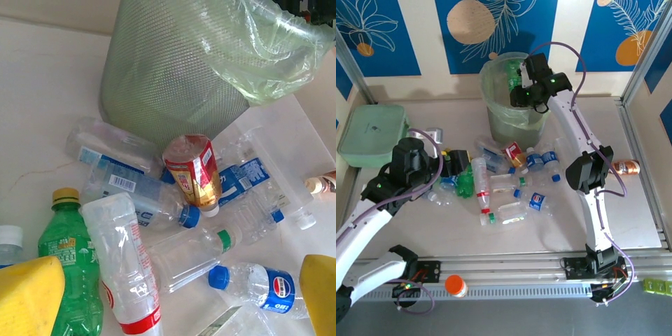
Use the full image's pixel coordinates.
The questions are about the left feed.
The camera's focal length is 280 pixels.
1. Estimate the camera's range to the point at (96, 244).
285 millimeters from the camera.
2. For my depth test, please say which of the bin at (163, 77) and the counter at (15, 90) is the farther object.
It's the counter.
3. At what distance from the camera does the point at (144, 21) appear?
Looks like 289 millimeters.
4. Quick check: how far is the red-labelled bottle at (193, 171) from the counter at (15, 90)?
Somewhere around 290 millimeters.
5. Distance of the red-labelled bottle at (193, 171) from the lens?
It's 346 millimeters away.
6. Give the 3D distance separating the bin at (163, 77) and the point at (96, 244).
Close to 198 millimeters.
